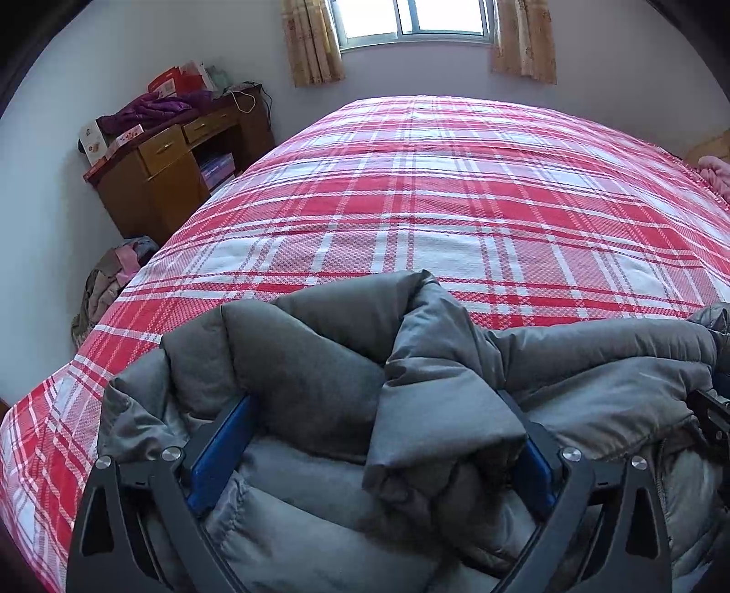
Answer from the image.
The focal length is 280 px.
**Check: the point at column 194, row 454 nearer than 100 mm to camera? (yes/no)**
yes

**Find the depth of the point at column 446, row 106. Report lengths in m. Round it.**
Approximately 0.56 m.

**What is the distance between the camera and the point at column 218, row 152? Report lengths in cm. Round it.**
135 cm from the camera.

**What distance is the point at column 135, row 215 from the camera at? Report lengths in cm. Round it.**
Roughly 98 cm from the viewpoint.

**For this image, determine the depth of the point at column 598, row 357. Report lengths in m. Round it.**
Roughly 0.10 m.

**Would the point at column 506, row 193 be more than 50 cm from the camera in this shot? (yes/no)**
no

